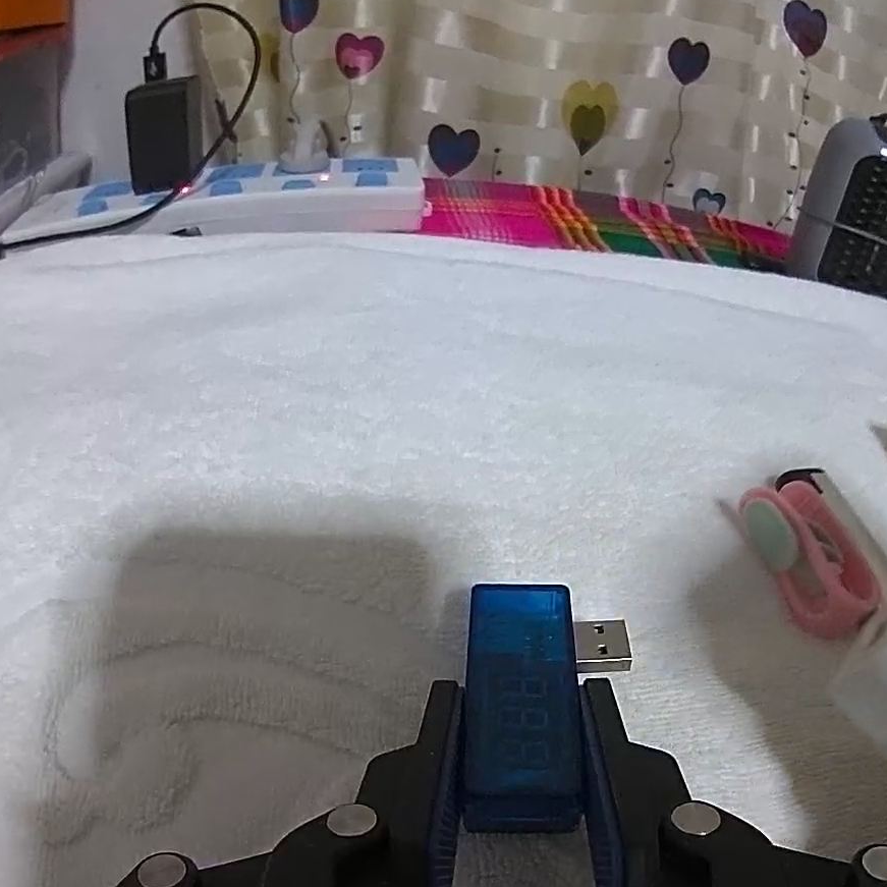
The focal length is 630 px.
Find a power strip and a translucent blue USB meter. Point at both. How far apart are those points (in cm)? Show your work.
Power strip: at (273, 198), depth ~ 28.1 cm
Translucent blue USB meter: at (522, 651), depth ~ 12.1 cm
Difference across the image ~ 24.1 cm
Depth difference = 28.1 - 12.1 = 16.0 cm
Distance = sqrt(difference across the image**2 + depth difference**2) = sqrt(24.1**2 + 16.0**2) = 28.9 cm
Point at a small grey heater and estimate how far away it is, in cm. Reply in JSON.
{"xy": [884, 228], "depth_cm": 29.3}
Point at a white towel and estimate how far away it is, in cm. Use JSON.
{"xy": [212, 457], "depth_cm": 16.1}
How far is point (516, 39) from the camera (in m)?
0.412
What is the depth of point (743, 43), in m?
0.417
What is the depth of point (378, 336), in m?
0.209
